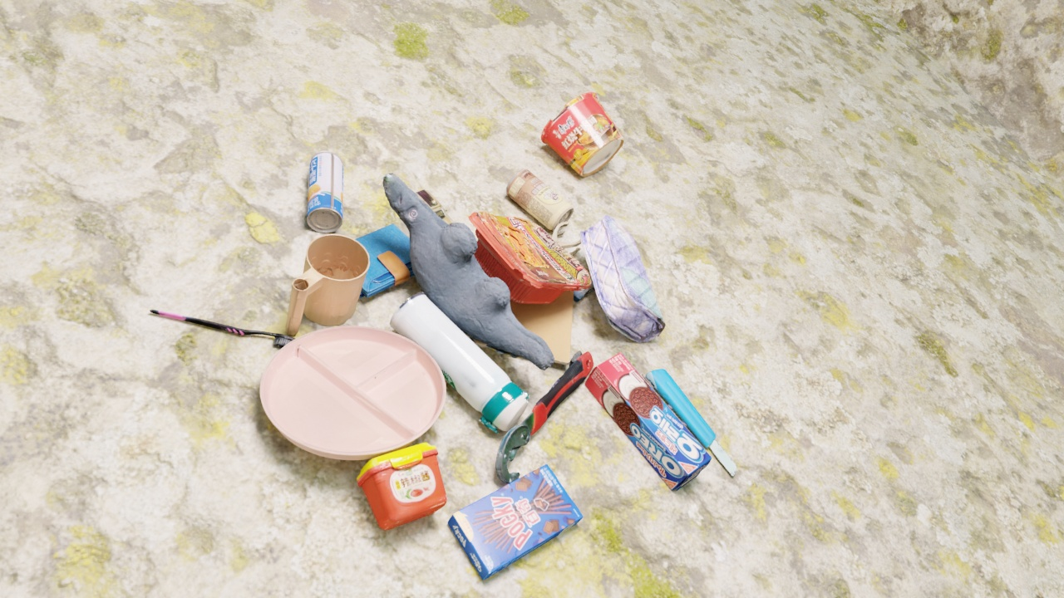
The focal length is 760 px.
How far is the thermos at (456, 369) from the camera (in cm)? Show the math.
Opposite edges: (400, 305), (518, 421)
Actual size across the view ~ 23.0 cm
Size in pixels = sqrt((518 - 400)**2 + (421 - 305)**2) = 165 px
Distance from the camera = focal length * actual size / size in pixels = 760 * 23.0 / 165 = 105.9 cm
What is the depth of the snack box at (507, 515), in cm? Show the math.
Opposite edges: (464, 551), (564, 488)
Actual size across the view ~ 14.9 cm
Size in pixels = sqrt((564 - 464)**2 + (551 - 488)**2) = 118 px
Distance from the camera = focal length * actual size / size in pixels = 760 * 14.9 / 118 = 96.0 cm
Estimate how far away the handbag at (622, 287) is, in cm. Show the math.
Opposite edges: (603, 218), (647, 342)
Actual size across the view ~ 21.7 cm
Size in pixels = sqrt((647 - 603)**2 + (342 - 218)**2) = 132 px
Distance from the camera = focal length * actual size / size in pixels = 760 * 21.7 / 132 = 124.9 cm
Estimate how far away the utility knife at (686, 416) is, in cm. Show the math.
Opposite edges: (653, 370), (735, 474)
Actual size across the view ~ 20.4 cm
Size in pixels = sqrt((735 - 653)**2 + (474 - 370)**2) = 132 px
Distance from the camera = focal length * actual size / size in pixels = 760 * 20.4 / 132 = 117.5 cm
